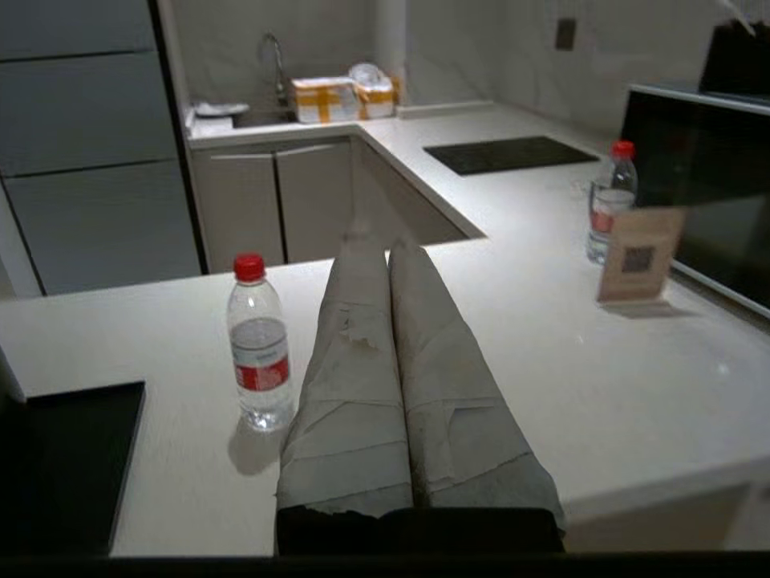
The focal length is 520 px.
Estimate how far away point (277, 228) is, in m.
2.12
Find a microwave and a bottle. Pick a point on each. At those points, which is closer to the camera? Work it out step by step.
Microwave: at (732, 201), depth: about 77.0 cm
Bottle: at (258, 345), depth: about 55.9 cm
Compare the depths: 55.9 < 77.0
Answer: bottle
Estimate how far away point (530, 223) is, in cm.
110.1
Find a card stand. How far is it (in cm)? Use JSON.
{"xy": [635, 256], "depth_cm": 79.5}
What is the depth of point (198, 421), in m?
0.63
